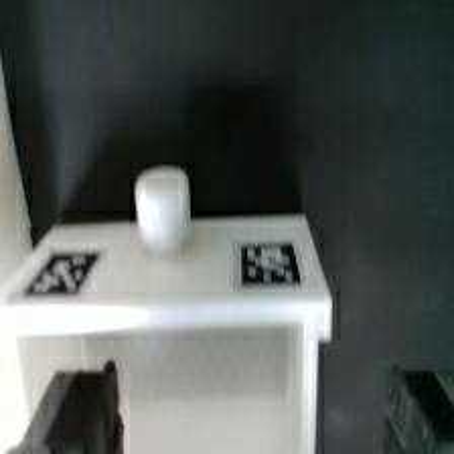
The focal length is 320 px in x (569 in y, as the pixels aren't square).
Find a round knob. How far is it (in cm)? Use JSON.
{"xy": [163, 205], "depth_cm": 11.5}
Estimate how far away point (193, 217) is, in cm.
14.5
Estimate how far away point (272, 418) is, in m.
0.165
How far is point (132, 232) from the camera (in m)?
0.138
